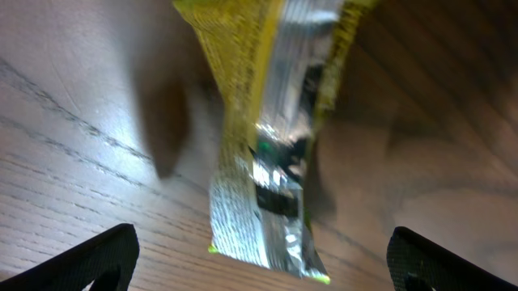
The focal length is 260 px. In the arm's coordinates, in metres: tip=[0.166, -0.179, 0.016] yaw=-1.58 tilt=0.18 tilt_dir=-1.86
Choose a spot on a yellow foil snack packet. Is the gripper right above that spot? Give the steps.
Yellow foil snack packet: at (276, 41)
Where the gripper would land: (258, 238)
Error right in the picture ≈ 0.003 m
Error up in the picture ≈ 0.068 m
Picture right, in the arm's axes = (cos(yaw), sin(yaw)) = (cos(-1.58), sin(-1.58)) = (-0.009, -1.000)
Picture up, in the arm's axes = (-sin(yaw), cos(yaw)) = (1.000, -0.009)
Move = error right × picture right + error up × picture up = 0.003 × (-0.009, -1.000) + 0.068 × (1.000, -0.009) = (0.068, -0.004) m
Goal = tip + move = (0.166, -0.179) + (0.068, -0.004) = (0.234, -0.183) m
Length of the move = √(0.068² + (-0.004)²) = 0.068 m
Lined up (within 0.02 m)? 0.068 ≥ 0.02, so no
